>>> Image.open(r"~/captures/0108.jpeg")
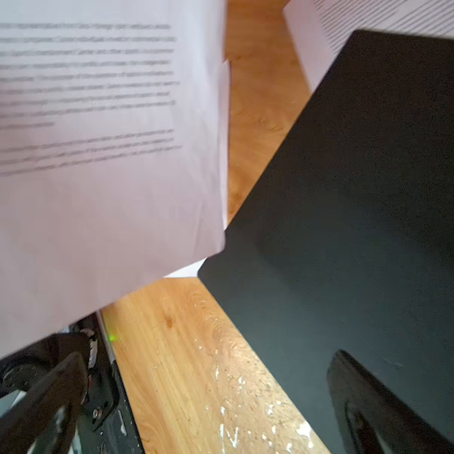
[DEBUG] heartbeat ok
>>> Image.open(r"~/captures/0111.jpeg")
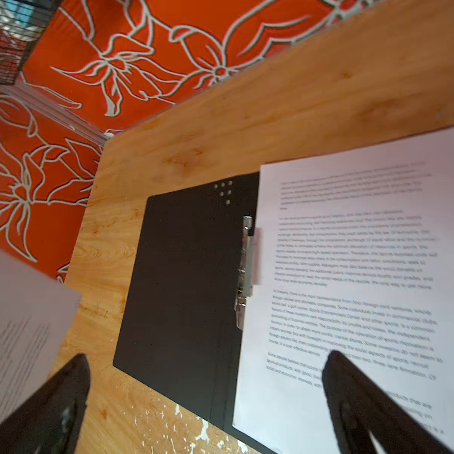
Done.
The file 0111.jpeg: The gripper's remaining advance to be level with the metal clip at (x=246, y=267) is 20.2 cm.
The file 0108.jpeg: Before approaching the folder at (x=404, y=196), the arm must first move 16.1 cm right and 1.0 cm up.
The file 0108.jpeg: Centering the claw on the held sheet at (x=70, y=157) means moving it 7.7 cm left and 5.2 cm up.
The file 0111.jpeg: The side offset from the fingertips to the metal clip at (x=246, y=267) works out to 5.2 cm right.
